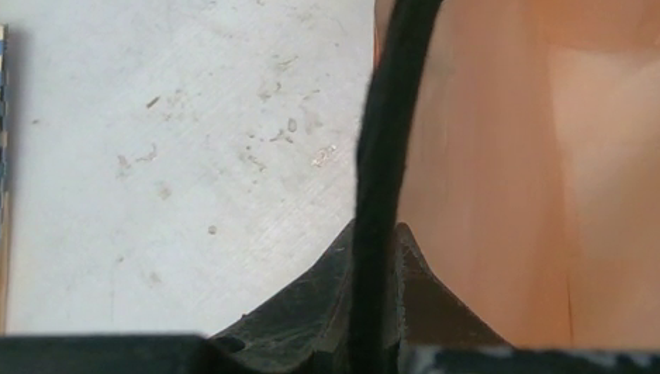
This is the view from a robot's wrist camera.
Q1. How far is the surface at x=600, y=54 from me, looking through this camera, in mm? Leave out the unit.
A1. 429

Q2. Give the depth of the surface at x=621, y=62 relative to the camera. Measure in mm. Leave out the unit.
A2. 428

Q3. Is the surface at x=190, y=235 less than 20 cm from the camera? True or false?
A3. false

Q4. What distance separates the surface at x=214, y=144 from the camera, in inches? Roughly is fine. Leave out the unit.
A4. 19

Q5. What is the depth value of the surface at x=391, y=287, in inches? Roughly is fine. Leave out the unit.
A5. 4

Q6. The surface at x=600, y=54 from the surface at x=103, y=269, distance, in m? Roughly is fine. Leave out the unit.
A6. 0.41

